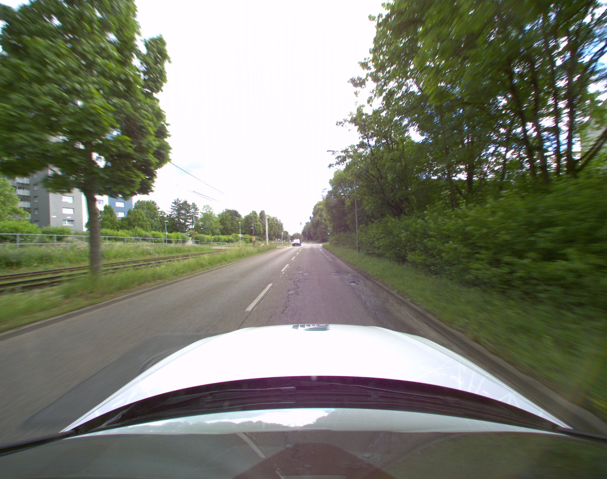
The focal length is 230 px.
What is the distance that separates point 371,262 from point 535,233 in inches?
262

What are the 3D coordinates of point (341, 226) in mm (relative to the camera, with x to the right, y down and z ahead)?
(5574, -1923, 37295)

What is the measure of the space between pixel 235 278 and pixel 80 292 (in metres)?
4.43

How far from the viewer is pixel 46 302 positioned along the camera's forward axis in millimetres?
4871

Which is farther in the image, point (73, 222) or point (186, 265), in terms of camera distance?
point (73, 222)

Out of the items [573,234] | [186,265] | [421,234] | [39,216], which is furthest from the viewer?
[39,216]

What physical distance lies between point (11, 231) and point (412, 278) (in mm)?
25183

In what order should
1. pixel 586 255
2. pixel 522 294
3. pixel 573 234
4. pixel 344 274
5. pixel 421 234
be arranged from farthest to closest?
pixel 344 274 > pixel 421 234 > pixel 522 294 > pixel 573 234 > pixel 586 255

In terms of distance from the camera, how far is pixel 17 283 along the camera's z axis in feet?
26.3

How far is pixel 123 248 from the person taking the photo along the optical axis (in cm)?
1958

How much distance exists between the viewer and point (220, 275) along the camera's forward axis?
10100mm

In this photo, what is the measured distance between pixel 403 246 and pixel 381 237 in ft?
3.95

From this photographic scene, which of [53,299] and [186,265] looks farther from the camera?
[186,265]

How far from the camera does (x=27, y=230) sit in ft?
53.4

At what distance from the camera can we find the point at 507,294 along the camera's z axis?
4747 millimetres

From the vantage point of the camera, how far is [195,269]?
10.9m

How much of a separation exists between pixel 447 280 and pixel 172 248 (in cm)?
2731

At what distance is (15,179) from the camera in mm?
5714

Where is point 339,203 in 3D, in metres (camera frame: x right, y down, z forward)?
(3.81, -4.11, 27.10)

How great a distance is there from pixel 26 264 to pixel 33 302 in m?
11.7

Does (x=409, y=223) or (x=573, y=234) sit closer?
(x=573, y=234)

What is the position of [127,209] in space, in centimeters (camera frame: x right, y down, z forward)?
(-4370, -688, 5505)

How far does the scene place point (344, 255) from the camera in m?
15.7
